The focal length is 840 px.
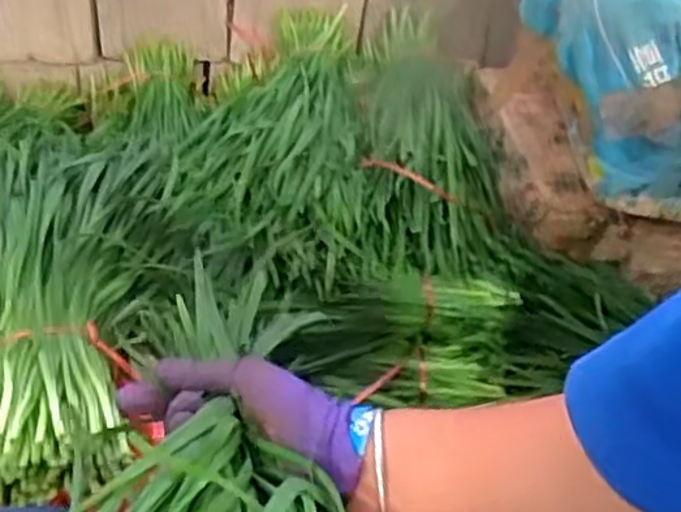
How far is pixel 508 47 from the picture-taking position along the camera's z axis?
123.5cm

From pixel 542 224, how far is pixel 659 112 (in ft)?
0.69

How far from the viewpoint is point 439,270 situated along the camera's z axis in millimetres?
974

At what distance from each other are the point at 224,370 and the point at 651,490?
0.770 ft

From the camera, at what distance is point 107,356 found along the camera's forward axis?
2.070ft

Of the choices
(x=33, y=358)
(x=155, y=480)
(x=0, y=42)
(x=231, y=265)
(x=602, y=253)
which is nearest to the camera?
(x=155, y=480)

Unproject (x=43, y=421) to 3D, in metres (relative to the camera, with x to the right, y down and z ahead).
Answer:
(-0.198, 0.110, 0.558)

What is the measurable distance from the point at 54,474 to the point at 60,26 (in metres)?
0.87

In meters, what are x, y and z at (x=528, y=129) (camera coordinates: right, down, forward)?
(0.251, -0.171, 1.143)

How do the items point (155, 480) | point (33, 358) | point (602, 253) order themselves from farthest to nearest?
1. point (602, 253)
2. point (33, 358)
3. point (155, 480)

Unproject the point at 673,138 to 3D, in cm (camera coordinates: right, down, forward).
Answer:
(36.0, -12.8, 93.3)

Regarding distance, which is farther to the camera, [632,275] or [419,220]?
[632,275]

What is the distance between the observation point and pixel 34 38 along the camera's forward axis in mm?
1246

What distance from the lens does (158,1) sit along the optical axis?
1260 millimetres

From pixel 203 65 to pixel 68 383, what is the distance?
0.80m

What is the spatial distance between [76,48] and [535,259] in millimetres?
766

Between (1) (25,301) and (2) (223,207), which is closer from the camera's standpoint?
(1) (25,301)

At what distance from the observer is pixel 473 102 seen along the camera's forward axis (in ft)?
4.04

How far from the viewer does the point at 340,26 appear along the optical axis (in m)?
1.16

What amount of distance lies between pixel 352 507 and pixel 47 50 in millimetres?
1046

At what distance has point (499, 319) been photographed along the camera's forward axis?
0.95 metres

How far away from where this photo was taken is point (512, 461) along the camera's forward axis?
1.392 feet
